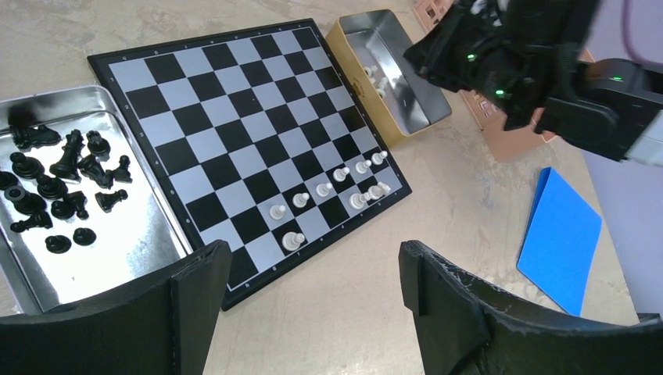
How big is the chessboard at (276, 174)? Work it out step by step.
Actual size ≈ 27.8 cm
Edges: (202, 38), (318, 251)
Size in pixels = sqrt((318 - 202)^2 + (251 - 38)^2) = 243 px
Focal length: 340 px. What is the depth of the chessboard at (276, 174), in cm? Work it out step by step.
Depth = focal length * actual size / size in pixels = 340 * 27.8 / 243 = 38.9 cm
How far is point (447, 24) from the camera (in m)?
0.368
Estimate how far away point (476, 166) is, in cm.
56.0
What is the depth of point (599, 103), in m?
0.263
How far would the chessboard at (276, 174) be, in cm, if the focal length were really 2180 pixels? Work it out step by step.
Depth = focal length * actual size / size in pixels = 2180 * 27.8 / 243 = 249.4 cm
